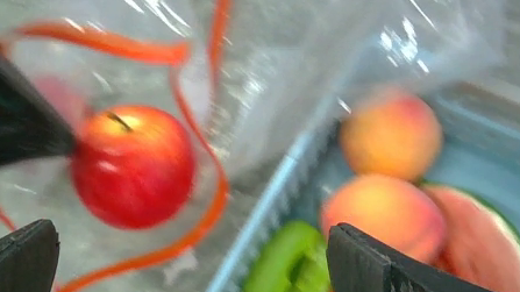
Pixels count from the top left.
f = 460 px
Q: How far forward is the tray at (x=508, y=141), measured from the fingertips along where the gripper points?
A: Along the tool axis, the tray sits beyond the tool tip by 14.7 cm.
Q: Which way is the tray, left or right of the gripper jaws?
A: Measured against the claw, the tray lies right.
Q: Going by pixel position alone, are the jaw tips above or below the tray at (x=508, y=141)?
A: In the photo, the jaw tips are below the tray at (x=508, y=141).
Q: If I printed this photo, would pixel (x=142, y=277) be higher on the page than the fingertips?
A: No.
